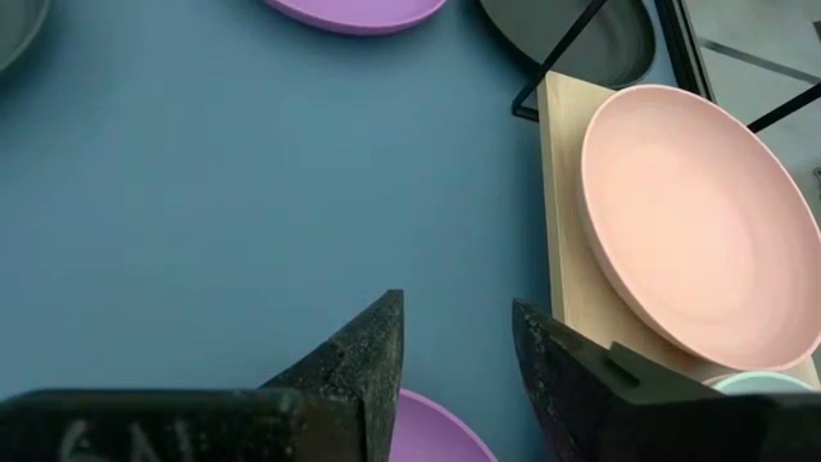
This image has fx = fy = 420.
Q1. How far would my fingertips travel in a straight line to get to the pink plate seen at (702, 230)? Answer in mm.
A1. 263mm.

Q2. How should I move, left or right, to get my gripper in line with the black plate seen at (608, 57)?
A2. Right.

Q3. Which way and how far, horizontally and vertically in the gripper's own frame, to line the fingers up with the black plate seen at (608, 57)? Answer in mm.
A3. Right by 170mm and up by 74mm.

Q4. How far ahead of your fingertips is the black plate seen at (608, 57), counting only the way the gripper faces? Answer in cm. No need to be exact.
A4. 32cm.

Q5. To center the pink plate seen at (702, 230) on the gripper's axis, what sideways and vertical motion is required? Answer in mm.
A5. Right by 192mm and down by 44mm.

